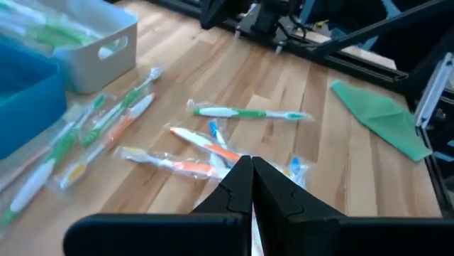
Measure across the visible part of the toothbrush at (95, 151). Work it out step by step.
True span ~ 17.1 cm
Edges: (59, 186), (153, 97)
Span in the image = sqrt((153 - 59)**2 + (186 - 97)**2) = 129 px
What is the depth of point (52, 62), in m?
0.280
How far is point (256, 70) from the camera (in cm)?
48.1
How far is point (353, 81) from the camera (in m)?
0.526
